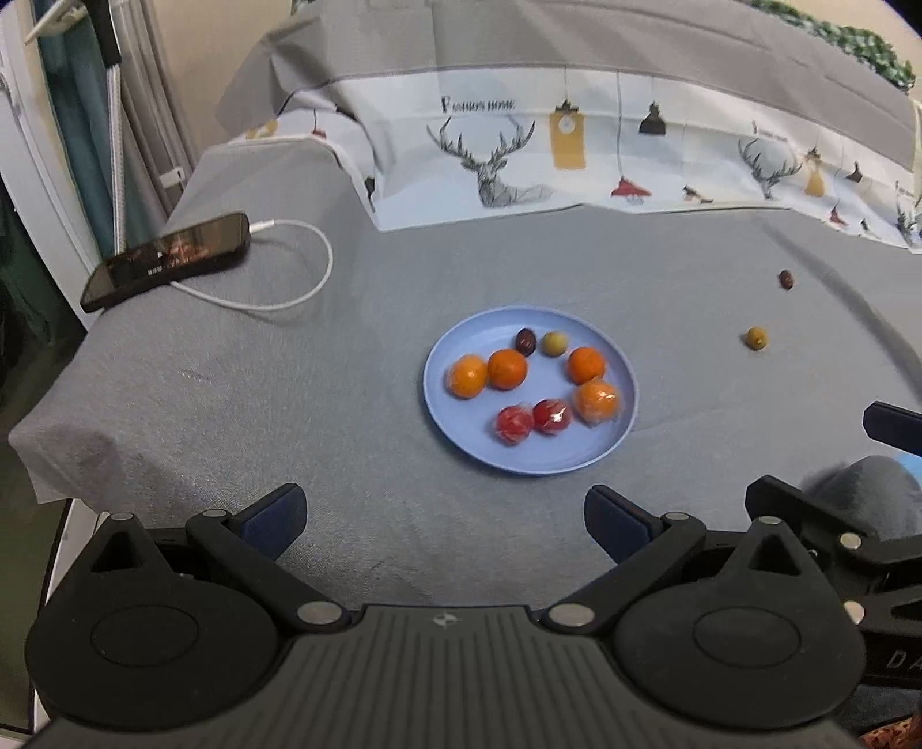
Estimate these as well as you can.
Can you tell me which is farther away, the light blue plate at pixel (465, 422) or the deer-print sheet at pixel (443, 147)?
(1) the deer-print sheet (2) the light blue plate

1

